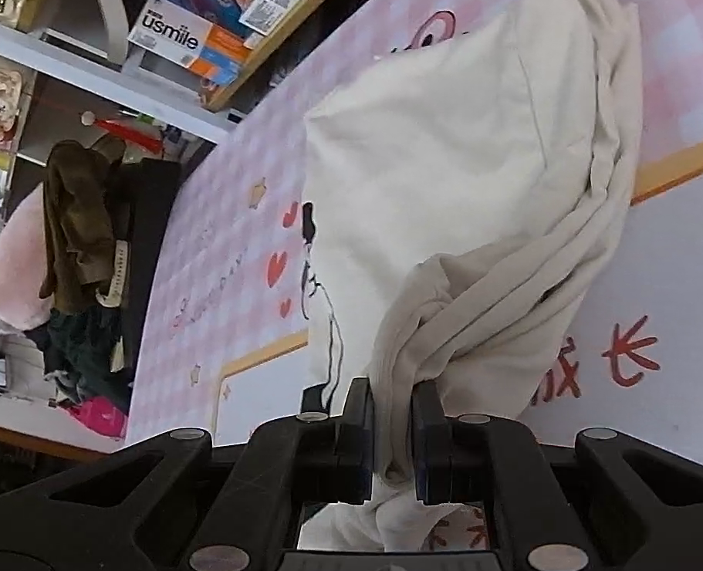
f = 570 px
<question>Distance of point (597, 383) from the lens, in inches? Format: JSON</question>
<answer>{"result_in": 8.4}</answer>
<question>Distance of point (95, 169) from the lens, in inches? Format: JSON</question>
<answer>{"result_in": 31.8}</answer>
<question>Distance of point (349, 473) from the lens, in inches? Format: JSON</question>
<answer>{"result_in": 3.7}</answer>
<question>Distance of point (211, 261) from the lens, in inches? Format: JSON</question>
<answer>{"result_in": 25.6}</answer>
<question>Distance of point (287, 467) from the lens, in inches? Format: JSON</question>
<answer>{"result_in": 3.2}</answer>
<question>Distance of point (658, 381) from the lens, in inches? Format: JSON</question>
<answer>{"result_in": 7.5}</answer>
<question>Tell me how far into the scene point (660, 437) sits, measured from the camera. Report lengths in inches. Format: JSON</question>
<answer>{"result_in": 7.2}</answer>
<question>What's the length of the vector from point (287, 467) to point (95, 169), in inches? Format: JSON</question>
<answer>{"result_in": 33.3}</answer>
